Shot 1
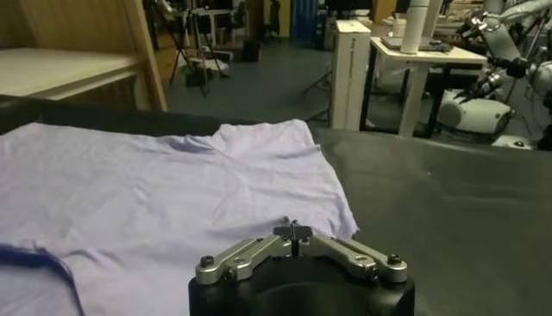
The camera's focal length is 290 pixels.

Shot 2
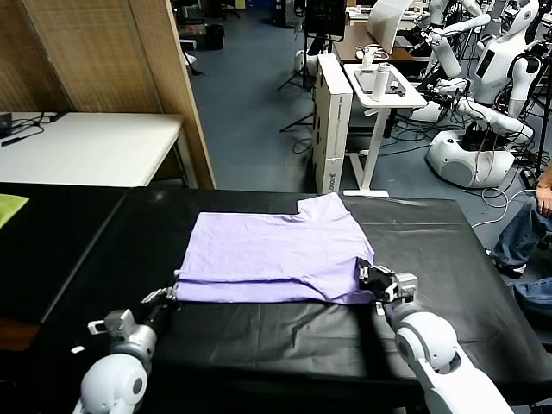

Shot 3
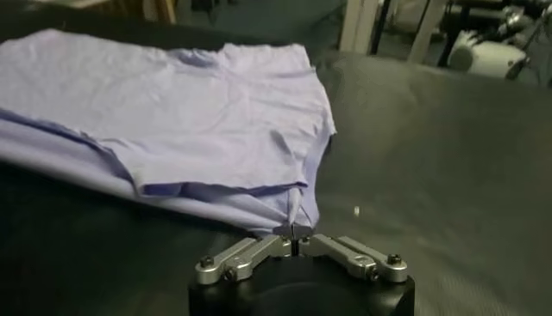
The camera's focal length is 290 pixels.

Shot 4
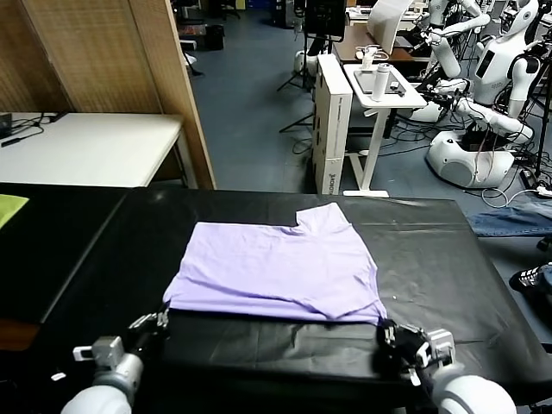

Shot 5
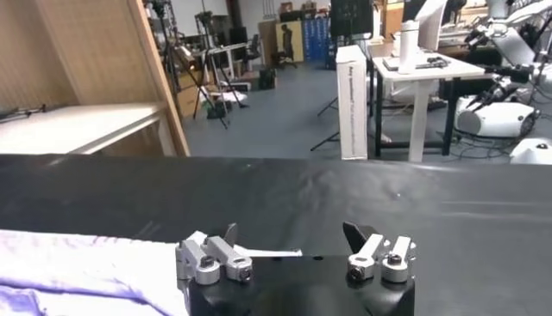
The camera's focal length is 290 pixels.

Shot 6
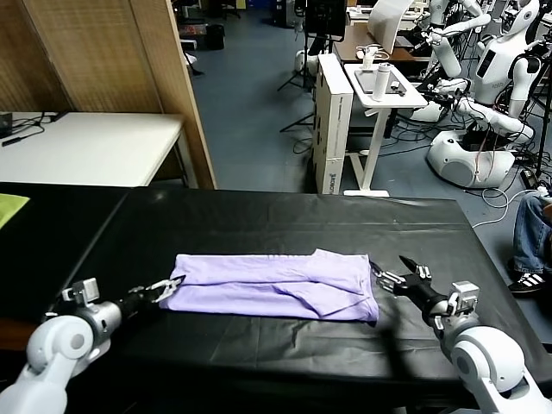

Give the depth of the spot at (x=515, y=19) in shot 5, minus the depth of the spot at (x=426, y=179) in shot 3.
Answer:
1.64 meters
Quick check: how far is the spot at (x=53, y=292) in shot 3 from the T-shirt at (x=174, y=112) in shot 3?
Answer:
about 0.22 meters
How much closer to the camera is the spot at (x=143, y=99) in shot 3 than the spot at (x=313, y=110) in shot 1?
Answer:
2.51 meters
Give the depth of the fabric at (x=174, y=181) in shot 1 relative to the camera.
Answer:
about 0.35 meters
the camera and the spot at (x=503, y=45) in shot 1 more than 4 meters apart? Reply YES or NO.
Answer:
NO
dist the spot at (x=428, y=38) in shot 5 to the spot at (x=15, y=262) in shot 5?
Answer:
about 2.43 meters
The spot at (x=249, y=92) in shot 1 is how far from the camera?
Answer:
about 3.38 meters
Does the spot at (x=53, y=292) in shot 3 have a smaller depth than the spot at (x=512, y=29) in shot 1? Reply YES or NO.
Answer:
YES
